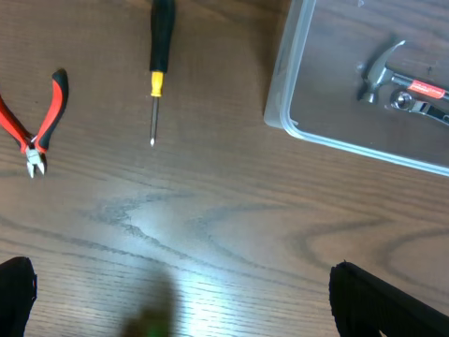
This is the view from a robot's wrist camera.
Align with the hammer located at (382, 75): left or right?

right

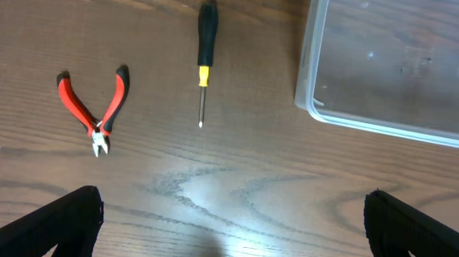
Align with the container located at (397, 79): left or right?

right

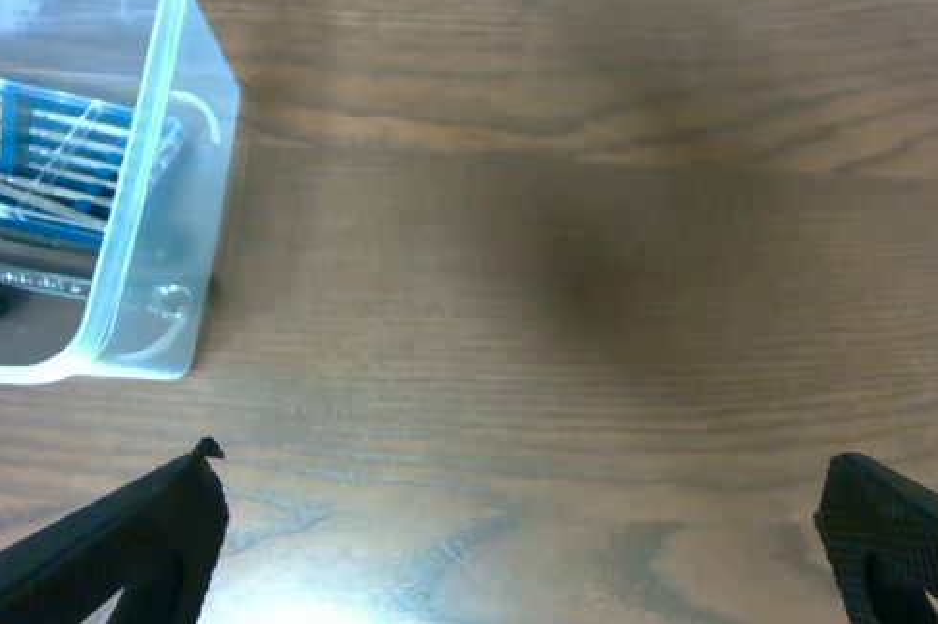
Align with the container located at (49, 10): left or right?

left

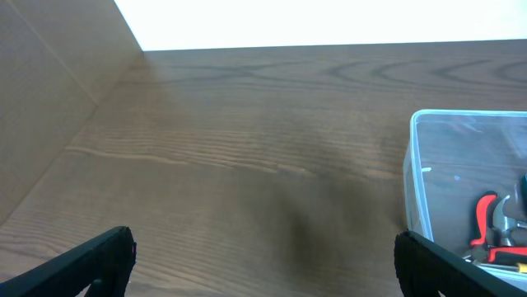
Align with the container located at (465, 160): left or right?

right

